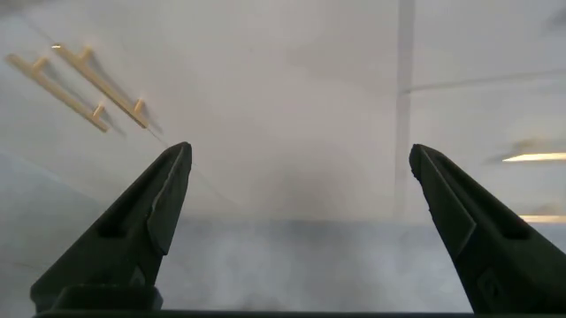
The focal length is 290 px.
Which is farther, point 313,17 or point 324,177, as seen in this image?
point 324,177

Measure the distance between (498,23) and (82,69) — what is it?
1.539 feet

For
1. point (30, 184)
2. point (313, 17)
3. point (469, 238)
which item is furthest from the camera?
point (30, 184)

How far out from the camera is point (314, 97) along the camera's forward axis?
0.374 metres

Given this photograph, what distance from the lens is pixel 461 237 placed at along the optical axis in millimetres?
92

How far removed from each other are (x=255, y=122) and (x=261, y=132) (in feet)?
0.078

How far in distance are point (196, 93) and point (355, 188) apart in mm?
358

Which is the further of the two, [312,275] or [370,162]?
[312,275]

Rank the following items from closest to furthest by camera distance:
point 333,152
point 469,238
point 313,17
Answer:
1. point 469,238
2. point 313,17
3. point 333,152

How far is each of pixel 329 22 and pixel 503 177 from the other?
0.439 metres

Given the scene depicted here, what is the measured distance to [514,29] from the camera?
27.5cm

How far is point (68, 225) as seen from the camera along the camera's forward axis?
0.772 m

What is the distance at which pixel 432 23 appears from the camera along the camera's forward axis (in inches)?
10.98

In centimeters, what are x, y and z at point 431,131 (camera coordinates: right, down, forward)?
(21.4, -3.9, 41.2)

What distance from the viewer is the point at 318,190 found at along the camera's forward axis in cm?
60.9

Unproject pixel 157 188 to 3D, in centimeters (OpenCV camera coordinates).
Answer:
(-4.2, 1.0, 9.8)

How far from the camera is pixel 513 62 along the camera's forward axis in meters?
0.305

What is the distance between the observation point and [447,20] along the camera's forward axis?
0.902 feet

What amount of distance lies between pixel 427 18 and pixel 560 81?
181 mm

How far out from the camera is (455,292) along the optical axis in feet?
2.122

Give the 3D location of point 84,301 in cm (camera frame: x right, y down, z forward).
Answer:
(-4.1, 3.0, 6.0)

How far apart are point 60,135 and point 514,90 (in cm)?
71.0

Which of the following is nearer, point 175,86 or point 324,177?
point 175,86
